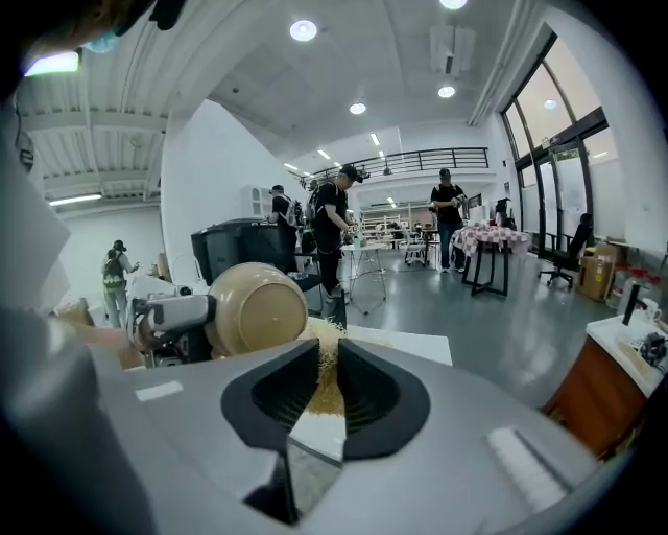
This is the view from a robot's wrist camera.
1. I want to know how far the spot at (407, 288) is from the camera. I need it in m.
2.07 m
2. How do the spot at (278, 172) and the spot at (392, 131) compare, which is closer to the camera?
the spot at (278, 172)
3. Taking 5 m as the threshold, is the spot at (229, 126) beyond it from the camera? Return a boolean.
false
